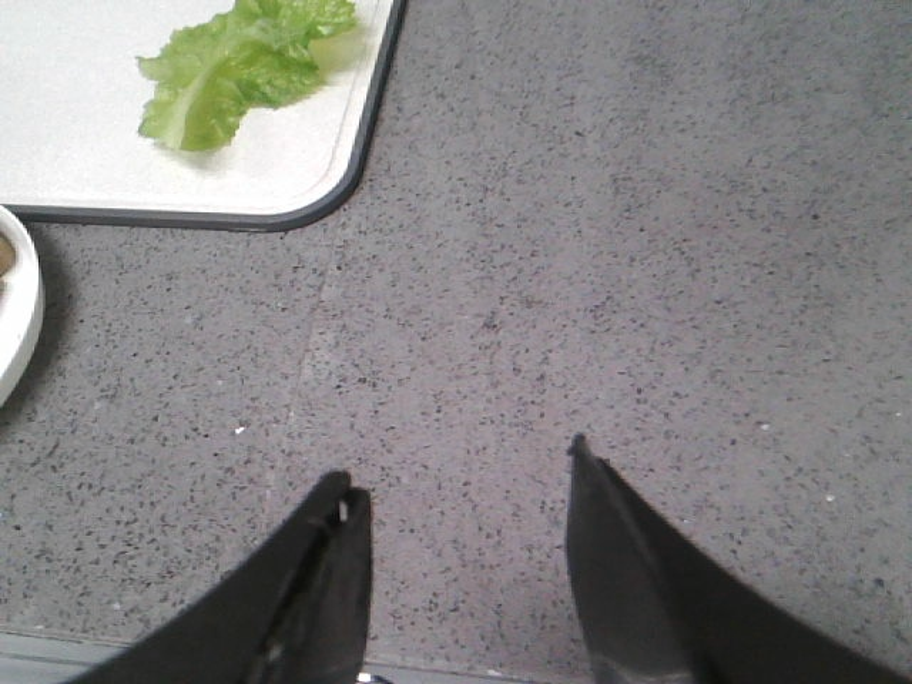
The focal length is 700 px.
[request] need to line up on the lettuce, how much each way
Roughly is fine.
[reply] I'd say 13 cm to the left and 7 cm up.
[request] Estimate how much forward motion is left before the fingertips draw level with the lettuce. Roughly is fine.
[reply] About 34 cm.
